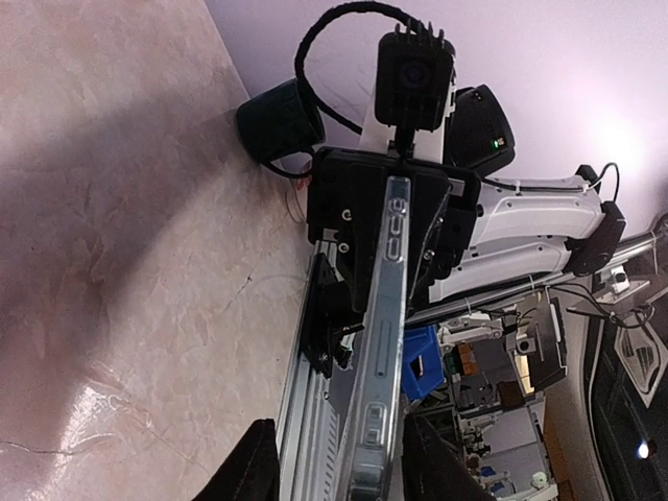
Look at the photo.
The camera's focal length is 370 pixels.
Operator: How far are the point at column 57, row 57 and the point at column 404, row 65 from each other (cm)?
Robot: 21.2 cm
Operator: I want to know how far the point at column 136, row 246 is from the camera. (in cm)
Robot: 21.2 cm
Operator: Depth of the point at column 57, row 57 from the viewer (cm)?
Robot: 16.5 cm
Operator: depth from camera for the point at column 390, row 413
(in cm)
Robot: 8.2 cm
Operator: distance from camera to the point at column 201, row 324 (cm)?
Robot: 25.6 cm
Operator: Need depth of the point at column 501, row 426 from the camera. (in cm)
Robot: 316.7 cm
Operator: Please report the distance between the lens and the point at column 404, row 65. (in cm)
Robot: 15.2 cm
